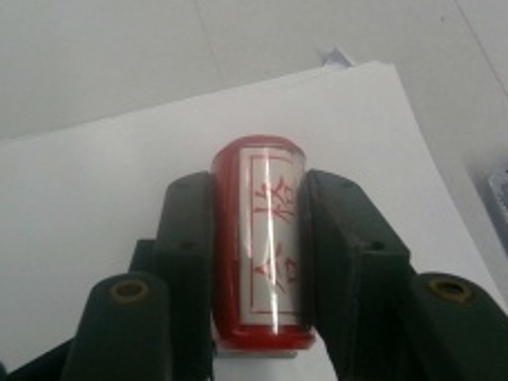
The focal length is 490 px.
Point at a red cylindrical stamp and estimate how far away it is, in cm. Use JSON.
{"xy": [260, 323], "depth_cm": 8.4}
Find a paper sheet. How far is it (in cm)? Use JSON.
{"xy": [41, 205], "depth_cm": 14.2}
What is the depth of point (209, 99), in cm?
15.3
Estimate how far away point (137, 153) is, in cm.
14.7
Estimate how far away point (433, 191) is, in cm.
14.8
